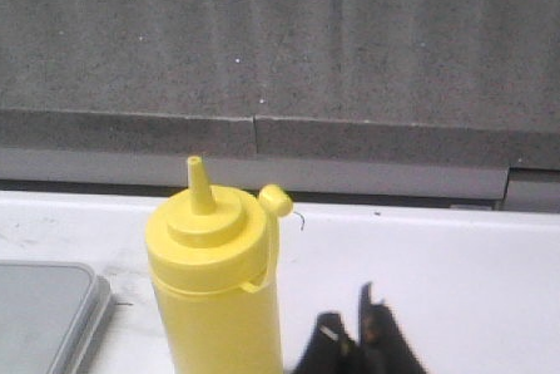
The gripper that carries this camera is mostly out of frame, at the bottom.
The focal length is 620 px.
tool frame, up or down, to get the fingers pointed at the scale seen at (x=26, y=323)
down

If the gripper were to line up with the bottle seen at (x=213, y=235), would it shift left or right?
left

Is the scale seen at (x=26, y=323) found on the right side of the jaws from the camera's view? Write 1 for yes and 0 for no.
0

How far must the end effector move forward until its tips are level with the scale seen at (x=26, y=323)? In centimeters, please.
approx. 25.5 centimeters

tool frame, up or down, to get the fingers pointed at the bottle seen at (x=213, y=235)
down

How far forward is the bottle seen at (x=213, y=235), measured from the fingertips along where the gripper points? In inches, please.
approx. 6.3 inches

